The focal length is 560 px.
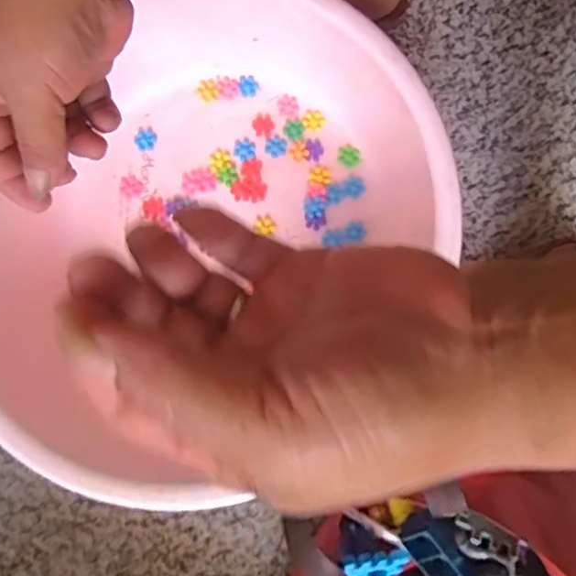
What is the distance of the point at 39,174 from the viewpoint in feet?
0.929

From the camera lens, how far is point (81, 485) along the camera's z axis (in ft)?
1.846

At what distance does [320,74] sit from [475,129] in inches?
8.15

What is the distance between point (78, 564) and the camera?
752 millimetres

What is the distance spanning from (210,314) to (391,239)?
0.477 m

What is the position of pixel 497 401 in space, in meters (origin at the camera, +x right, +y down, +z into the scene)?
(0.055, 0.027, 0.150)

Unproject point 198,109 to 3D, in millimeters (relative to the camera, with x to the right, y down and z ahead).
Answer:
(-111, -231, 691)

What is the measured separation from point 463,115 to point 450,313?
1.867 ft

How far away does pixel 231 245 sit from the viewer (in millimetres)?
204

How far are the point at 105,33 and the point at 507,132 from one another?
0.533 metres

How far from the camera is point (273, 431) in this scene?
0.461ft

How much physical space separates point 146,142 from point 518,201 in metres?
0.465

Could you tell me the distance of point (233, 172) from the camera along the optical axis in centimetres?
68.2

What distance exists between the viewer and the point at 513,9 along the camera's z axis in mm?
633

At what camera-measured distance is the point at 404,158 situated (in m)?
0.665

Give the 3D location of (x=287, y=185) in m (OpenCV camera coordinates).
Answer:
(0.002, -0.131, 0.671)

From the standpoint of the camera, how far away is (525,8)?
24.85 inches
